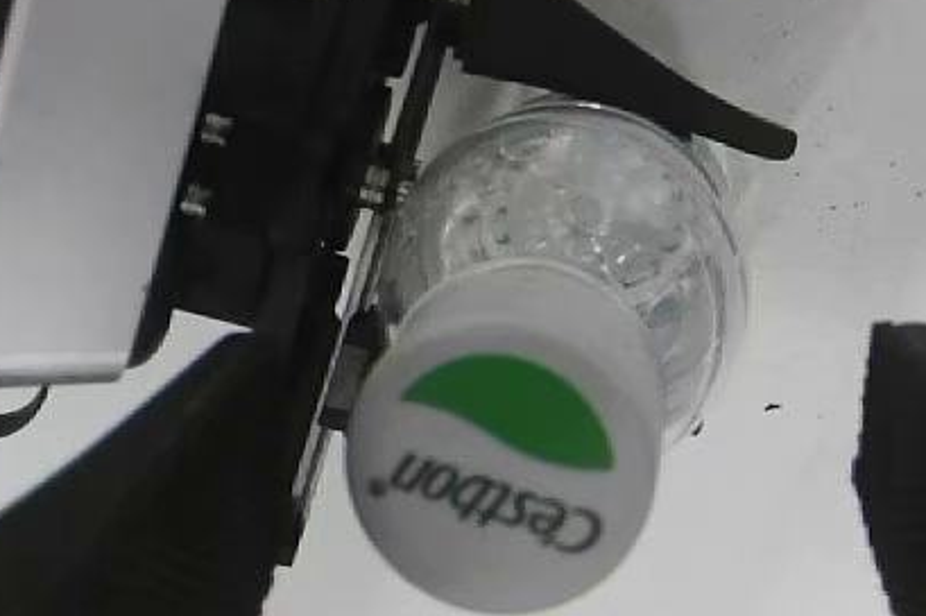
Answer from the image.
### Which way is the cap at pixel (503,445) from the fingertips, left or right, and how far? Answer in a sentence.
The left-right offset of the cap at pixel (503,445) with respect to the end effector is 0.7 centimeters left.

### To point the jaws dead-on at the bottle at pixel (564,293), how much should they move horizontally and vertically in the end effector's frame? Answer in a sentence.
Aiming the tool tip at the bottle at pixel (564,293) without moving forward requires 0.1 centimeters left and 1.4 centimeters up.

